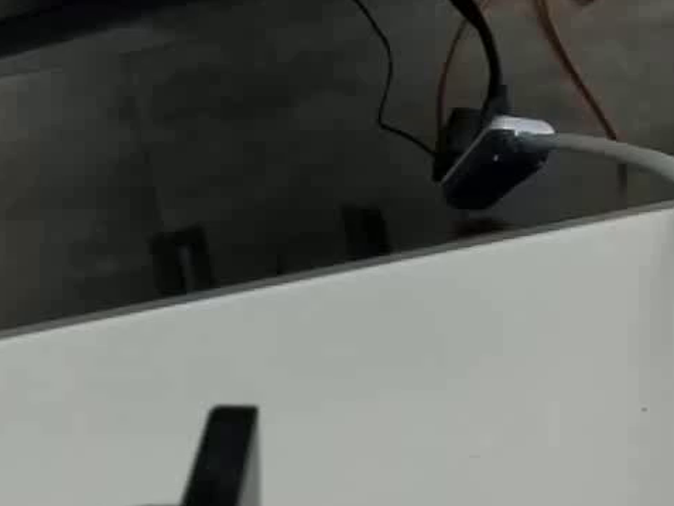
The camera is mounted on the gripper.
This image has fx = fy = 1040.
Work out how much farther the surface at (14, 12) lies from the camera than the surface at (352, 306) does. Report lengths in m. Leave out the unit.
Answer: 0.82
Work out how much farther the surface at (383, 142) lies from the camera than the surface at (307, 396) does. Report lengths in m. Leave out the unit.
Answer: 0.88
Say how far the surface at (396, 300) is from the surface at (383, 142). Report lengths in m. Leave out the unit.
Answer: 0.89
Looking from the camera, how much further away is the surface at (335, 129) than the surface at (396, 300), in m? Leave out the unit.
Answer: 0.87
